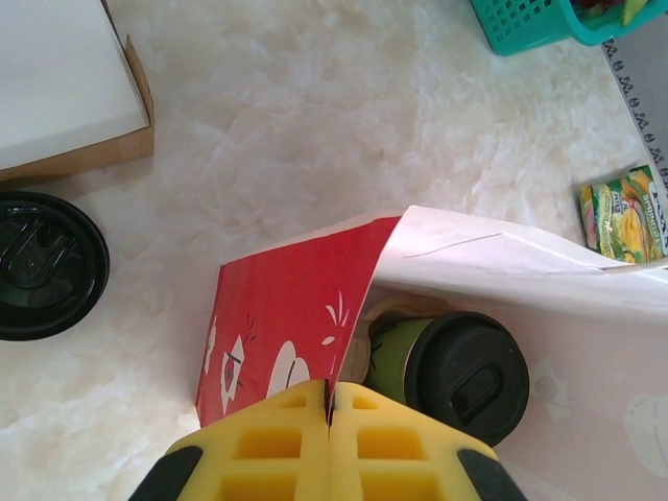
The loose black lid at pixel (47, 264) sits 257 millimetres from the camera.
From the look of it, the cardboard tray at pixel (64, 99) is 248 millimetres from the camera.
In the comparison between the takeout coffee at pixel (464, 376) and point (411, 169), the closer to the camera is the takeout coffee at pixel (464, 376).
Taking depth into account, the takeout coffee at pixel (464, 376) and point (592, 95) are 464 millimetres apart.
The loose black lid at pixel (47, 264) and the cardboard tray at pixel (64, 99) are 103 millimetres apart.
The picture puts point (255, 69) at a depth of 342 millimetres.
